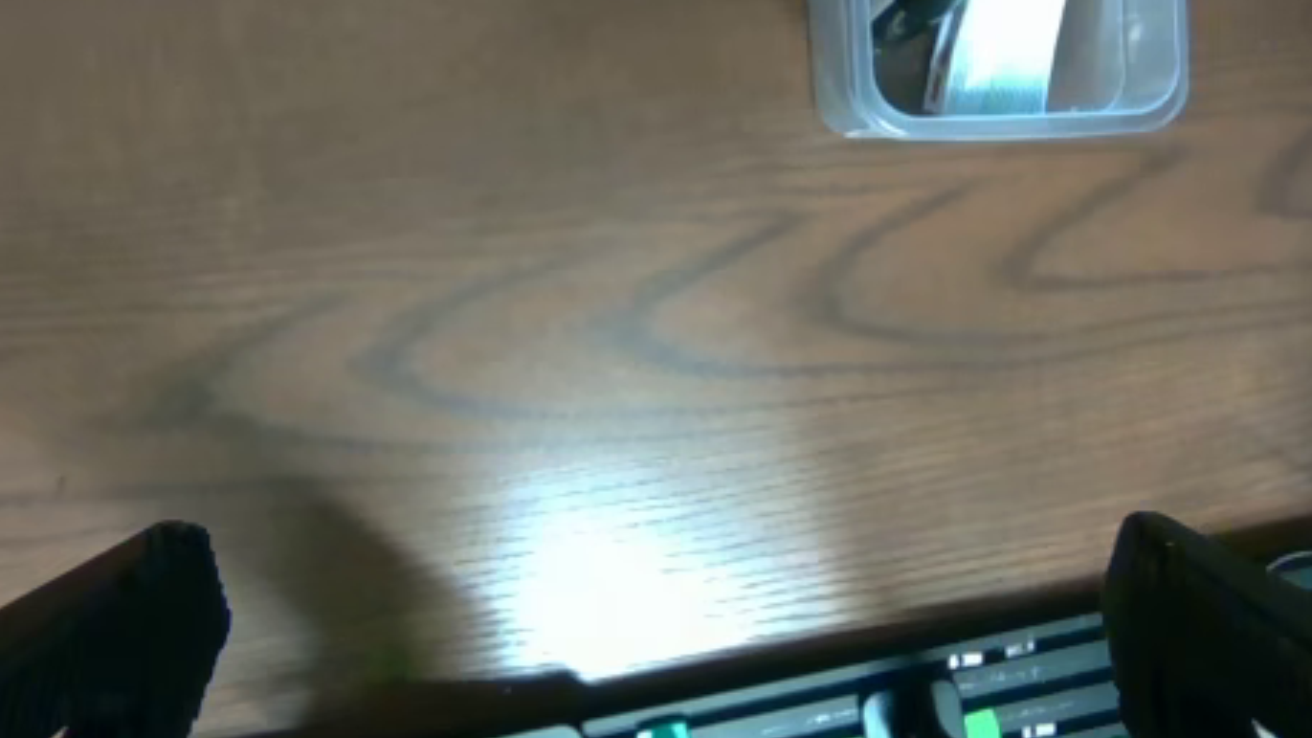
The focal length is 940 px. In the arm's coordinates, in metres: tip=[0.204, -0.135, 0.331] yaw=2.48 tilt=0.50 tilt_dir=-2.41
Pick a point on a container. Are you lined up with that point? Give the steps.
Container: pixel (1123, 53)
Where the gripper would land: (563, 333)
Gap right in the picture: about 0.230 m
Gap up in the picture: about 0.123 m
Picture right, in the arm's axes = (cos(yaw), sin(yaw)) = (cos(2.48), sin(2.48)) = (-0.789, 0.614)
Picture up, in the arm's axes = (-sin(yaw), cos(yaw)) = (-0.614, -0.789)
Move = gap right * picture right + gap up * picture up = 0.230 * (-0.789, 0.614) + 0.123 * (-0.614, -0.789) = (-0.257, 0.044) m
Goal = tip + move = (0.204, -0.135) + (-0.257, 0.044) = (-0.053, -0.091) m
Length of the move = sqrt((-0.257)^2 + 0.044^2) = 0.261 m
Lined up (within 0.02 m)? 0.261 >= 0.02, so no
